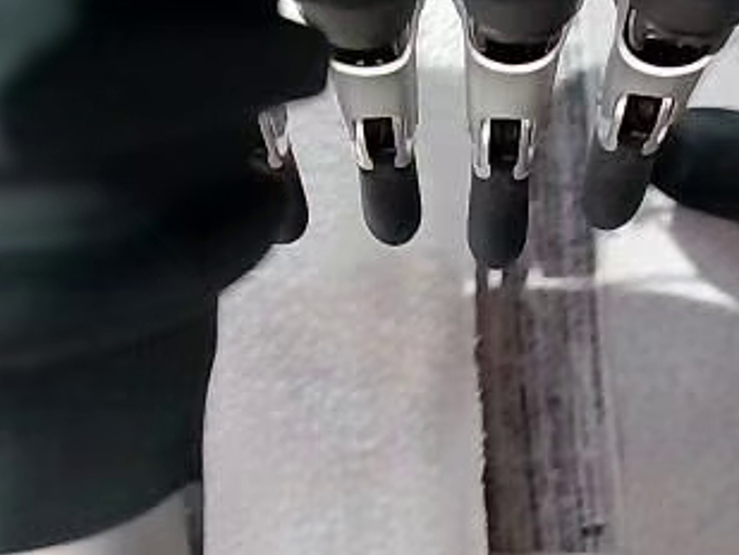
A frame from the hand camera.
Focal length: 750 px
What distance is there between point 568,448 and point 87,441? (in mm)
Roughly 582 mm in a straight line.

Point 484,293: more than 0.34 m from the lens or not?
yes

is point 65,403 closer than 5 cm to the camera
no

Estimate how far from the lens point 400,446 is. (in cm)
41.5 cm, roughly.

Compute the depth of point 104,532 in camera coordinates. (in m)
Roughly 0.079 m from the viewpoint.

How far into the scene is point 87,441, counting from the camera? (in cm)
It's 7.6 cm away.

